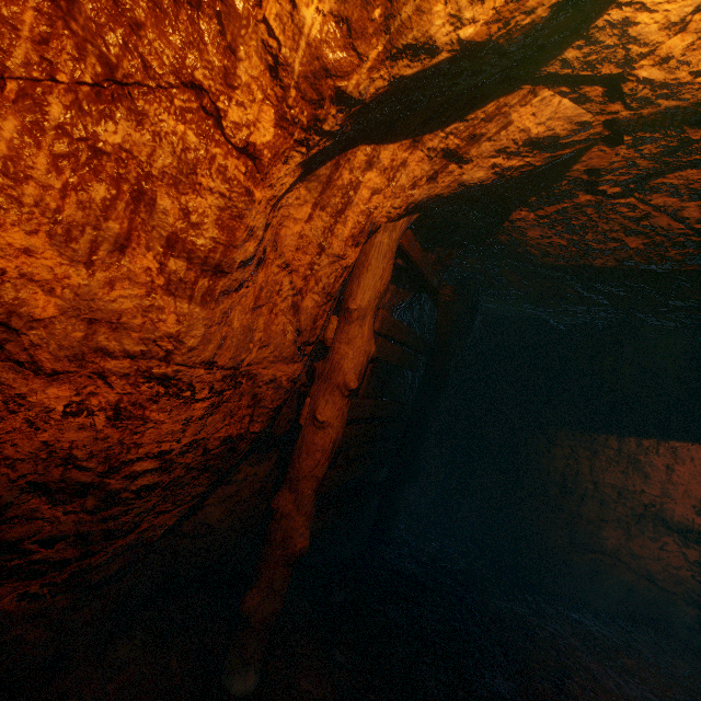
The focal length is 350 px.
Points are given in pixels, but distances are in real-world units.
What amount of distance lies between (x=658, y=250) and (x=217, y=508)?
464cm

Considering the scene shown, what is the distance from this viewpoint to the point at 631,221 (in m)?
2.81

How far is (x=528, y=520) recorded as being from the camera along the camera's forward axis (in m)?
6.20

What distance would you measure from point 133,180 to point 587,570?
804 cm

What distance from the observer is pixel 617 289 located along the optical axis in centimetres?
406

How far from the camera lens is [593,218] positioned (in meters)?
2.94

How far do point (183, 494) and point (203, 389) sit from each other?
104cm

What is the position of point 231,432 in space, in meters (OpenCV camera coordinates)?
(-0.95, 0.65, 2.80)

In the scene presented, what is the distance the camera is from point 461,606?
4.63 meters

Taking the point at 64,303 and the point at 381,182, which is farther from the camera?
the point at 381,182

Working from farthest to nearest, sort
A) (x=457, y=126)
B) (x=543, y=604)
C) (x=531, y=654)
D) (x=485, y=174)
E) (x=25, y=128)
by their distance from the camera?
(x=543, y=604) > (x=531, y=654) > (x=485, y=174) > (x=457, y=126) > (x=25, y=128)

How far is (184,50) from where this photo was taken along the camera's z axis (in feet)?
5.10

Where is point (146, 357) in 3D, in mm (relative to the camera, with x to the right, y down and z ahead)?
(-1172, 41, 2012)

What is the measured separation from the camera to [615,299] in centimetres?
443

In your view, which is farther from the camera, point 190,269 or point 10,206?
point 190,269

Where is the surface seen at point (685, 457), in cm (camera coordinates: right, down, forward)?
(530, 169, 555)

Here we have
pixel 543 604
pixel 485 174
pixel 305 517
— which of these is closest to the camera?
pixel 485 174

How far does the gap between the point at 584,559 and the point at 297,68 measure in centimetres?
779

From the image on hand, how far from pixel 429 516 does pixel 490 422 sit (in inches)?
91.8

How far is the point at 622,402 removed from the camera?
5.82m

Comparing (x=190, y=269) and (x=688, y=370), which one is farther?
(x=688, y=370)

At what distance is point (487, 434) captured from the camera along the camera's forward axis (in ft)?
23.1

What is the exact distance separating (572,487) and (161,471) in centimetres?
656
